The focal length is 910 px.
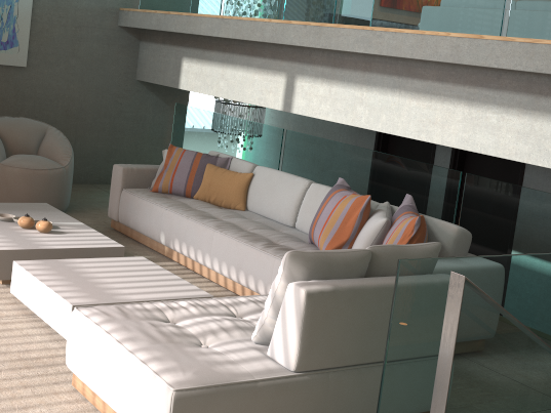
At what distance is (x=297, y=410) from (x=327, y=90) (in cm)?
389

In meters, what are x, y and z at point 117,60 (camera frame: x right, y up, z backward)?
(-1.74, 1.60, -9.83)

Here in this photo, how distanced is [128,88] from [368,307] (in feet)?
21.3

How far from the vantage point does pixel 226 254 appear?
6373 millimetres

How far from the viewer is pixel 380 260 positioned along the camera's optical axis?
4282mm

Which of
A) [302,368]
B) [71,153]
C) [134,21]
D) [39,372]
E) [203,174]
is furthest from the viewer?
[134,21]

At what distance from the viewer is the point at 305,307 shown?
12.7 ft

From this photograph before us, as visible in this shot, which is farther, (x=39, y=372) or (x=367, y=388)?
(x=39, y=372)

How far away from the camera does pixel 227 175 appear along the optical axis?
24.6 ft

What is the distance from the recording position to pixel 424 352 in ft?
12.3

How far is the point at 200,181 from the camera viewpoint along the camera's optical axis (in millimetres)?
7569

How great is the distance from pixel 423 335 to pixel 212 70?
549cm

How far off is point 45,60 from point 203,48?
5.80ft

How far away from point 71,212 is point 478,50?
4234 mm

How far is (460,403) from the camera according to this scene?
3.94m

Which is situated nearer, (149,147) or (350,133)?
(350,133)

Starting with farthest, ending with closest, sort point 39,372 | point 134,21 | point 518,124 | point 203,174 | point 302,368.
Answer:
point 134,21, point 203,174, point 518,124, point 39,372, point 302,368

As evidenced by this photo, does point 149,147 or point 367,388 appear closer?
point 367,388

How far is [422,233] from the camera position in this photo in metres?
5.49

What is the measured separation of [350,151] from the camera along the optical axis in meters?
7.92

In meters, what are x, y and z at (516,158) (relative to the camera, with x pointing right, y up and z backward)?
(1.54, 0.31, -5.88)

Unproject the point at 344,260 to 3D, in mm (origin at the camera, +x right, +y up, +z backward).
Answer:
(306, -241, -4123)

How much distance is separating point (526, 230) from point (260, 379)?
3.25 metres
